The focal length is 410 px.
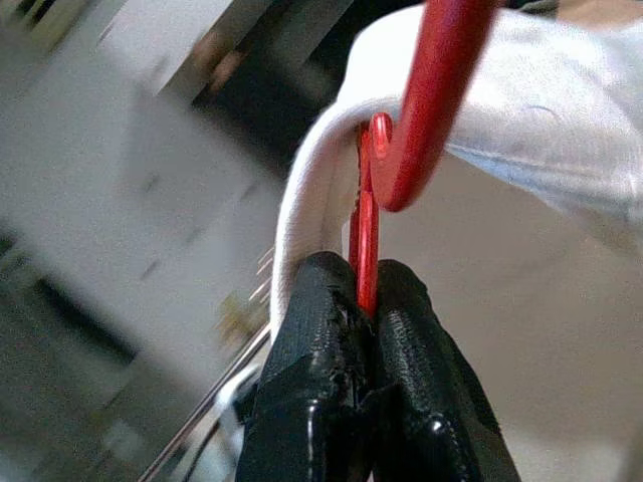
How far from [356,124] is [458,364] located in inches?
2.09

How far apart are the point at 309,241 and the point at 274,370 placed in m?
0.044

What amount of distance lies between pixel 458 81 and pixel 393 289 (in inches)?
1.46

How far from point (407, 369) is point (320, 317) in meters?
0.015

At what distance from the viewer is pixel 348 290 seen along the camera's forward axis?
7.2 cm

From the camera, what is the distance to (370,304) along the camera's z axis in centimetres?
7.2

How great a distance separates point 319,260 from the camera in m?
0.082

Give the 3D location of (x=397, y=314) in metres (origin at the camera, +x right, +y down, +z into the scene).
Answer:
(0.013, 0.013, 0.068)

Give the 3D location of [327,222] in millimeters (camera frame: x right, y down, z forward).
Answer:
(1, -4, 103)

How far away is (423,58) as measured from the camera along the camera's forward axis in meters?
0.054

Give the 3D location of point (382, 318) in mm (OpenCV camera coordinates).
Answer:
(10, 14, 69)

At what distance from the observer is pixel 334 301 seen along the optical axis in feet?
0.224

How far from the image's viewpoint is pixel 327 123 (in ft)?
0.297

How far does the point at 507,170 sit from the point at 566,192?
0.013 metres

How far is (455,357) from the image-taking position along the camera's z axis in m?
0.064

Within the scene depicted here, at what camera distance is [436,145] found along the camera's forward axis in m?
0.061

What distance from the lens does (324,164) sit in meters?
0.094
